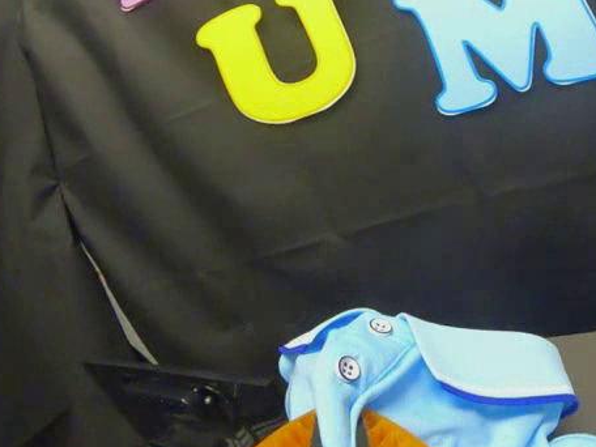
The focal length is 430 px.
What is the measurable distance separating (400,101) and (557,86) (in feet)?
0.957

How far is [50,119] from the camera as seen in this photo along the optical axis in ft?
3.036

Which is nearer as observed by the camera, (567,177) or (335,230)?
(567,177)

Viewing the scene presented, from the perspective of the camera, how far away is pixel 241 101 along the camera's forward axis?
33.59 inches

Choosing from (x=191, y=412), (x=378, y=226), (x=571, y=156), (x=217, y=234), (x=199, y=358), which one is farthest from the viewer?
(x=199, y=358)

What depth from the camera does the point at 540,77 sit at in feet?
2.031

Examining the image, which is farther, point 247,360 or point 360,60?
point 247,360

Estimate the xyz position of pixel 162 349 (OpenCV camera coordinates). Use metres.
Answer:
(-0.363, 0.373, 1.044)

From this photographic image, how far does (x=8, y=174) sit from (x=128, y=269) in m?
0.409

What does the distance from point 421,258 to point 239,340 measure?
508 millimetres

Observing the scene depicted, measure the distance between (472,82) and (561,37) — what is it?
19.5cm

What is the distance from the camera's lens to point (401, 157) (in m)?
0.784

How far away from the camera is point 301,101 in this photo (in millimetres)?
816

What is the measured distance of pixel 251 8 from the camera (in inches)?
30.66

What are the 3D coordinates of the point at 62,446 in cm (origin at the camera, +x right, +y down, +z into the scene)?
(-59.4, 60.1, 78.4)

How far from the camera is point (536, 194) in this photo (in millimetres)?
700

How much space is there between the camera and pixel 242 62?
82.5cm

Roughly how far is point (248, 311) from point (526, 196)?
2.230 feet

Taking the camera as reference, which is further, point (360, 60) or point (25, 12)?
point (25, 12)

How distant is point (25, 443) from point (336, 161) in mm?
1037

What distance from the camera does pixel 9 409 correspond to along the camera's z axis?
728mm

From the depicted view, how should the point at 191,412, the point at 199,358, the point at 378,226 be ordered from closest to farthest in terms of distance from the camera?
1. the point at 191,412
2. the point at 378,226
3. the point at 199,358

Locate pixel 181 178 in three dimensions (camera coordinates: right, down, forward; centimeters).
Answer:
(-26.2, -11.5, 92.8)
